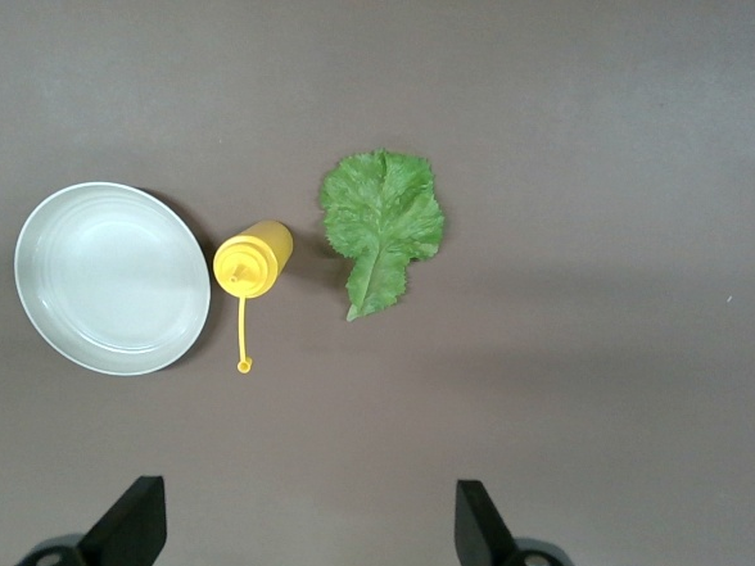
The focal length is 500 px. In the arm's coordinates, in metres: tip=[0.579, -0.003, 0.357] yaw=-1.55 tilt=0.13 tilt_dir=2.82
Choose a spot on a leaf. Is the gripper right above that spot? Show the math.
Leaf: at (385, 217)
Where the gripper would land: (347, 289)
Error right in the image ≈ 0.037 m
Error up in the image ≈ 0.069 m
Image right, in the arm's axes = (cos(yaw), sin(yaw)) = (cos(-1.55), sin(-1.55)) = (0.021, -1.000)
Image up, in the arm's axes = (-sin(yaw), cos(yaw)) = (1.000, 0.021)
Move = error right × image right + error up × image up = 0.037 × (0.021, -1.000) + 0.069 × (1.000, 0.021) = (0.070, -0.036) m
New position = tip + move = (0.579, -0.003) + (0.070, -0.036) = (0.649, -0.039) m
Length of the move = √(0.070² + (-0.036)²) = 0.079 m
Lined up (within 0.02 m)? 0.079 ≥ 0.02, so no
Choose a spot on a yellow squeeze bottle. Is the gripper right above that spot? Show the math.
Yellow squeeze bottle: at (248, 263)
Where the gripper would land: (347, 289)
Error right in the image ≈ -0.066 m
Error up in the image ≈ 0.045 m
Image right, in the arm's axes = (cos(yaw), sin(yaw)) = (cos(-1.55), sin(-1.55)) = (0.021, -1.000)
Image up, in the arm's axes = (-sin(yaw), cos(yaw)) = (1.000, 0.021)
Move = error right × image right + error up × image up = -0.066 × (0.021, -1.000) + 0.045 × (1.000, 0.021) = (0.044, 0.067) m
New position = tip + move = (0.579, -0.003) + (0.044, 0.067) = (0.623, 0.064) m
Length of the move = √(0.044² + 0.067²) = 0.080 m
Lined up (within 0.02 m)? 0.080 ≥ 0.02, so no
